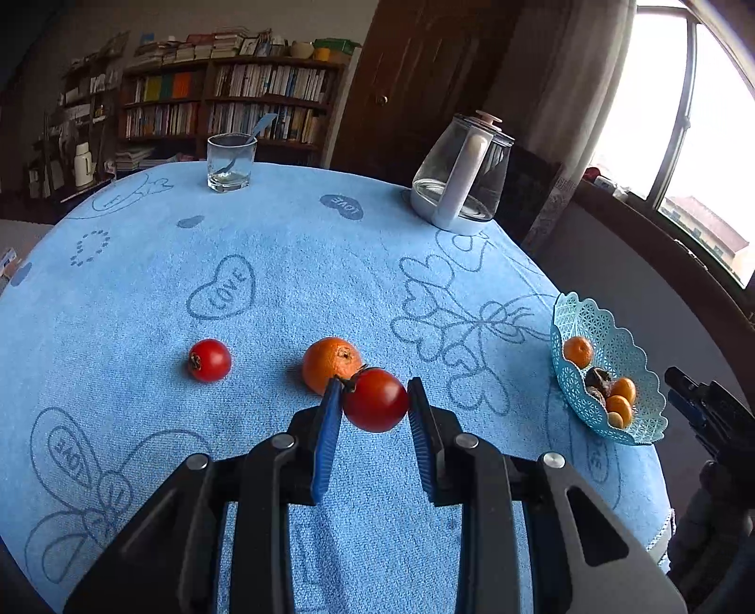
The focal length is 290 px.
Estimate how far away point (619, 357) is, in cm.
29.0
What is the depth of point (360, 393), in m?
0.11
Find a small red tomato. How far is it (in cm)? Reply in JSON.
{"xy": [208, 357], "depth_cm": 15.5}
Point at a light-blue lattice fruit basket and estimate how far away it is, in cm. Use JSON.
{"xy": [617, 354], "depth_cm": 29.3}
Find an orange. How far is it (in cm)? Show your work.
Pixel: (331, 357)
Edges: (303, 378), (354, 347)
Span in the image = √((354 - 303)² + (378 - 347)²) = 60 px
True span ≈ 3.8 cm
Depth = focal length × true span / span in the image = 290 × 3.8 / 60 = 18.4 cm
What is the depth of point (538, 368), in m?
0.27
